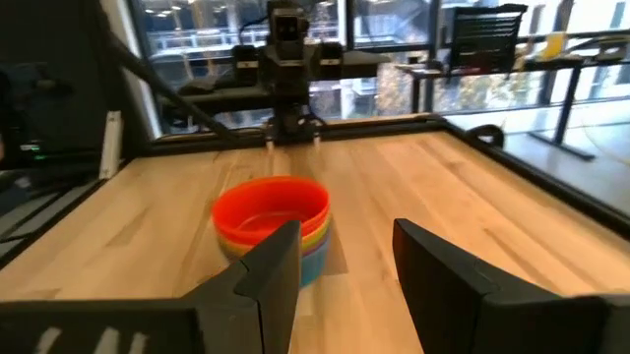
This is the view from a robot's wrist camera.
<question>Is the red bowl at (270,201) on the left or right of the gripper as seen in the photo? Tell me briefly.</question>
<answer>From what I can see, left.</answer>
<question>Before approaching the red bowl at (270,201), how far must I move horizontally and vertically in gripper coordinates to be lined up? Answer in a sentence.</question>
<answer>The gripper should go 7.0 cm left and 10.0 cm down.</answer>
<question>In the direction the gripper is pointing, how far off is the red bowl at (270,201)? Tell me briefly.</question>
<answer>24.2 cm more.</answer>
